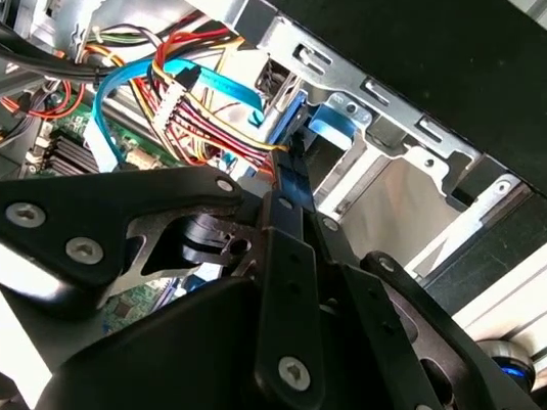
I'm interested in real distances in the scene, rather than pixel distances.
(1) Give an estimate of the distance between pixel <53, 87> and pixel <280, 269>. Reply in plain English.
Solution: A string stretched from pixel <53, 87> to pixel <280, 269> would measure 28.0 centimeters.
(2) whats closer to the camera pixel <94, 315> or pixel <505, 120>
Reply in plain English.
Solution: The nearer to the camera, of pixel <94, 315> and pixel <505, 120>, is pixel <94, 315>.
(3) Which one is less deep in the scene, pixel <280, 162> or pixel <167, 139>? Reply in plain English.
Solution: Out of pixel <280, 162> and pixel <167, 139>, closest to the camera is pixel <280, 162>.
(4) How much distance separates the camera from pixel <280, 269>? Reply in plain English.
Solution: In camera coordinates, pixel <280, 269> has a depth of 8.7 centimeters.
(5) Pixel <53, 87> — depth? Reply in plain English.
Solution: The camera is separated from pixel <53, 87> by 29.1 centimeters.
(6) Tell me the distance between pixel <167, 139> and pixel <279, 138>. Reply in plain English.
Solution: distance from pixel <167, 139> to pixel <279, 138> is roughly 10.7 centimeters
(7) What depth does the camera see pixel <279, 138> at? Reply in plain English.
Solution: Along the camera's viewing axis, pixel <279, 138> is 16.3 centimeters out.
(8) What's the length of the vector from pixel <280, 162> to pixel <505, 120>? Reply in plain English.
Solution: The segment joining pixel <280, 162> and pixel <505, 120> has a length of 7.4 centimeters.
